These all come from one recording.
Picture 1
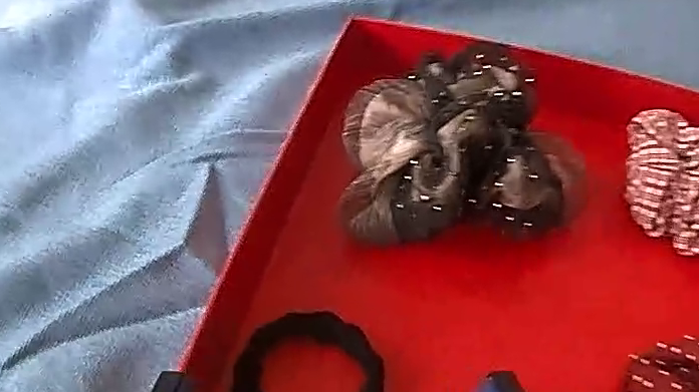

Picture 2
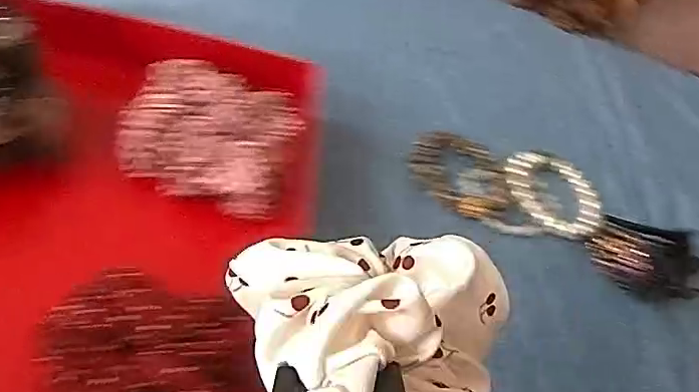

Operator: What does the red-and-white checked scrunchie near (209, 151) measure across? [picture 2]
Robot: 8.2 cm
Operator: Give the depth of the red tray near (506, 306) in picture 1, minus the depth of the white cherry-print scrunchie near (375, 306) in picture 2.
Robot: 11.6 cm
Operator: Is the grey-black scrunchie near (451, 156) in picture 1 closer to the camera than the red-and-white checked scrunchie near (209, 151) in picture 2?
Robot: yep
